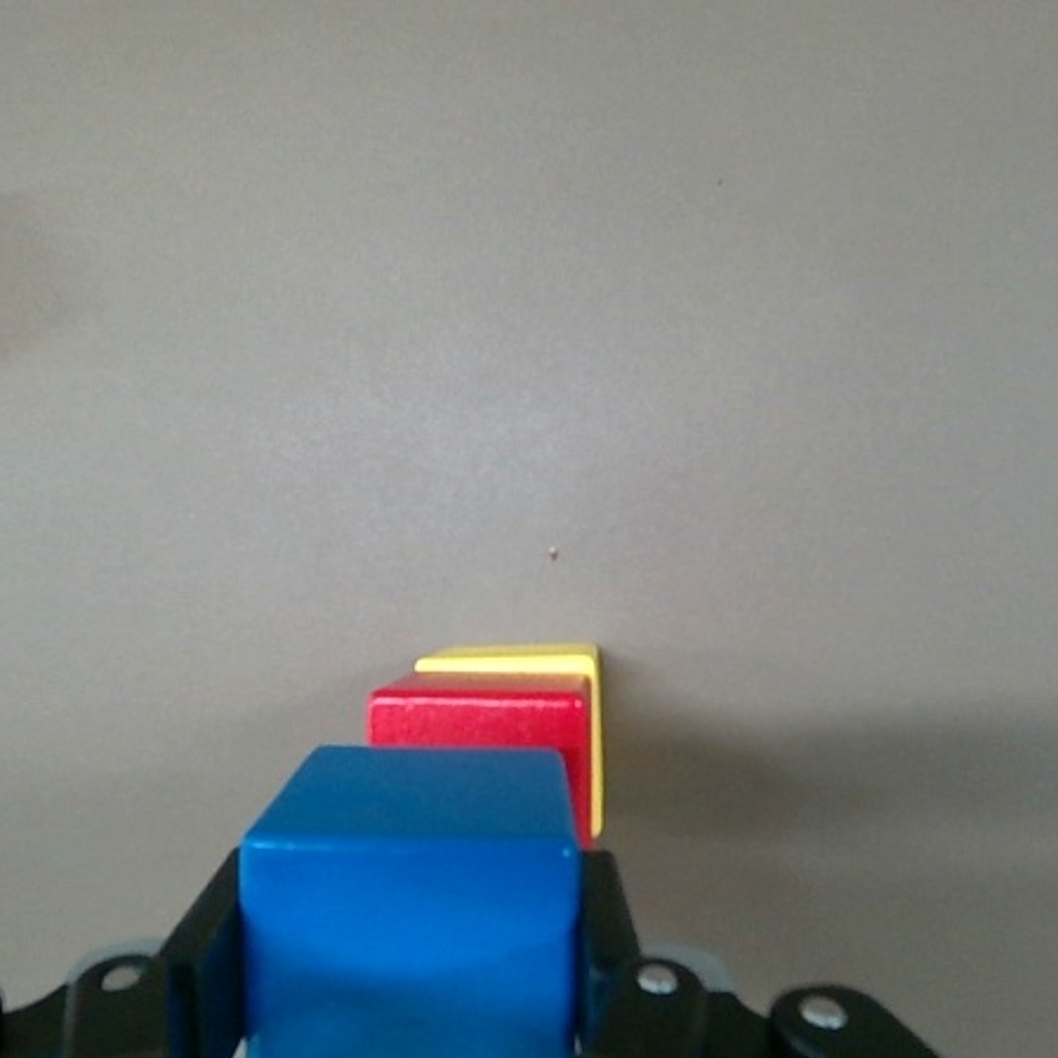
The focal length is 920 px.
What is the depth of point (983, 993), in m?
0.275
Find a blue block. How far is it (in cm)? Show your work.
Position in the image: (411, 877)
Opposite edges: (246, 939), (573, 939)
Size in pixels = 573 - 246 = 327 px
Real size ≈ 4.7 cm
Distance from the camera = focal length · real size / size in pixels = 920 · 4.7 / 327 = 13.2 cm
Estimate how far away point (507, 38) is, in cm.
29.8
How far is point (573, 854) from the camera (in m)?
0.129
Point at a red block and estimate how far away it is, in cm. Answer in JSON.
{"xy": [430, 708], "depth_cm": 19.9}
